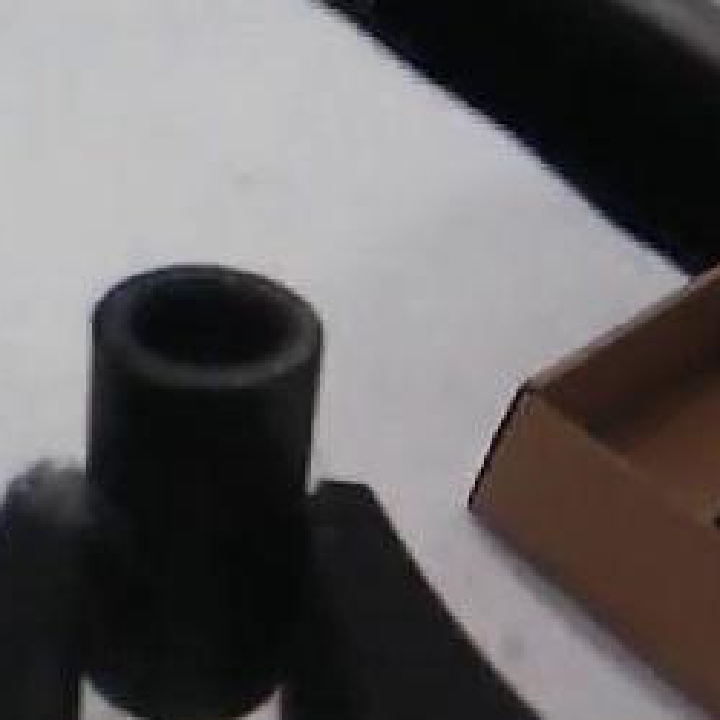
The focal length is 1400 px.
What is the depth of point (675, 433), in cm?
45.5
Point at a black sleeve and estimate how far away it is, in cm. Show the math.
Pixel: (200, 488)
Opposite edges: (86, 490), (305, 502)
Apparent size = √((305 - 86)² + (502 - 490)²) = 219 px
Physical size ≈ 1.7 cm
Depth = focal length × physical size / apparent size = 1400 × 1.7 / 219 = 10.9 cm
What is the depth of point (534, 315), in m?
0.49
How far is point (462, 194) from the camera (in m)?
0.55
